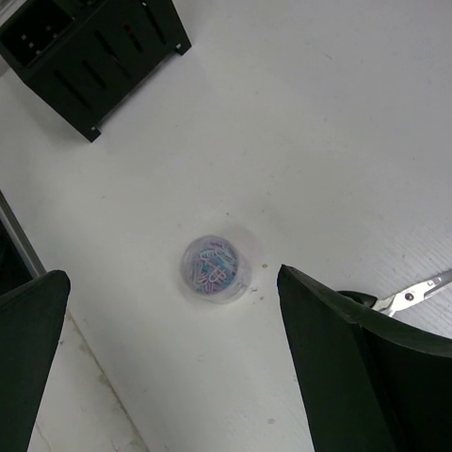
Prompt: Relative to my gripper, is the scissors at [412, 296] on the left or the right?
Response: Right.

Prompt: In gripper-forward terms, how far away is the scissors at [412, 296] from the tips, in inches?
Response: 3.2 in.

